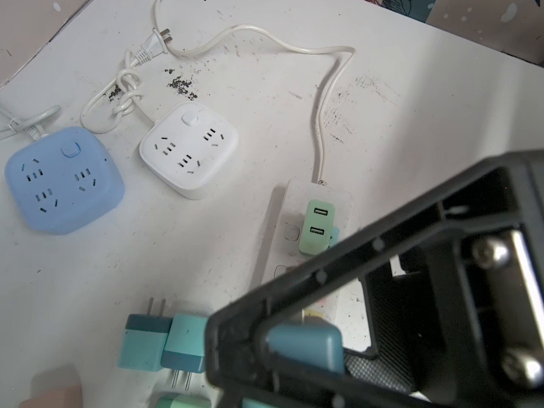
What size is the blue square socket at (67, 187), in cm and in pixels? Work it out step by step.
Physical span ≈ 10.3 cm
Edges: (43, 138), (86, 224)
Span in the image = √((86 - 43)² + (224 - 138)²) = 96 px
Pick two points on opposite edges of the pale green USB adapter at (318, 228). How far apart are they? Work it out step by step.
Physical span ≈ 2.6 cm
Edges: (303, 225), (332, 232)
Span in the image = √((332 - 303)² + (232 - 225)²) = 30 px
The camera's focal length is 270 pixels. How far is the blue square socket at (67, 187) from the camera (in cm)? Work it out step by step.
Depth = focal length × physical span / span in the image = 270 × 10.3 / 96 = 29.0 cm
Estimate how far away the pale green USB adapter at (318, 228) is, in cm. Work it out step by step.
Depth = focal length × physical span / span in the image = 270 × 2.6 / 30 = 23.4 cm
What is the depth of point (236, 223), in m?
0.325
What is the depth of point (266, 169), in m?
0.349
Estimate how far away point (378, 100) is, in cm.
38.8
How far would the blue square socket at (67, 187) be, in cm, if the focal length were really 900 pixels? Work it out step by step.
Depth = focal length × physical span / span in the image = 900 × 10.3 / 96 = 96.6 cm
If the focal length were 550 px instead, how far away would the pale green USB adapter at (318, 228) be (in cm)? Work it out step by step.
Depth = focal length × physical span / span in the image = 550 × 2.6 / 30 = 47.7 cm
